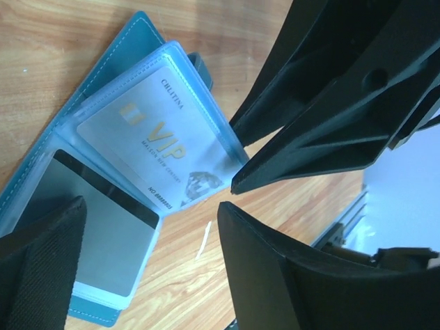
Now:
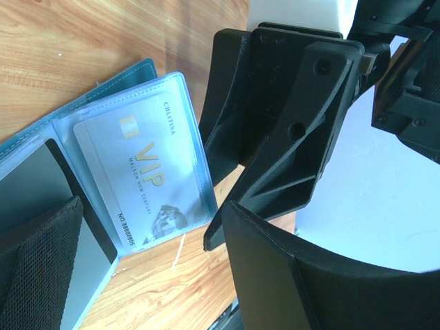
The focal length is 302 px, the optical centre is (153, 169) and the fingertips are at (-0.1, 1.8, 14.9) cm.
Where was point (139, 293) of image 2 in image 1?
[159, 288]
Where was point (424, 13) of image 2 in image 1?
out of view
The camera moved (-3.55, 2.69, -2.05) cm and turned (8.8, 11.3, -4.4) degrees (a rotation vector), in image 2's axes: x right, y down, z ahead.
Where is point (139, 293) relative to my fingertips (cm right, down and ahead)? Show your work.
Same point in image 1: (159, 288)
Lens distortion: small
Corrected for the turn = (159, 288) rotated by (-8.8, -11.3, 4.4) degrees = (85, 346)
Disparity in x = 85 − 139 = -54 px
Pixels from centre = 85 − 153 = -68 px
Depth = (focal length × move right − pixels from centre × move ahead) / disparity = (302 × (-3.55) − (-68) × (-2.05)) / (-54) = (-1072.1 − 139.4) / (-54) = -1211.5 / (-54) = 22.4 cm
Right of the camera = (x − centre x) × depth / focal length = (139 − 153) × 22.4 / 302 = -1.0 cm
Down from the camera = (y − centre y) × depth / focal length = (293 − 169) × 22.4 / 302 = 9.2 cm
From the fingertips = (right, down, depth) − fingertips = (-1.0, 9.2, 22.4) − (-0.1, 1.8, 14.9) = (-0.9, 7.4, 7.5) cm
If I closed now, would that point be between the fingertips? no
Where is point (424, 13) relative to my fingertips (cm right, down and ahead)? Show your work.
Same point in image 1: out of view, so can't triangulate
Estimated depth ≈ 18.4 cm
Right of the camera ≈ 16.7 cm
Down from the camera ≈ -9.6 cm
From the fingertips = (right, down, depth) − fingertips = (16.7, -9.6, 18.4) − (-0.1, 1.8, 14.9) = (16.8, -11.4, 3.5) cm
If I closed now, would that point be between the fingertips? no
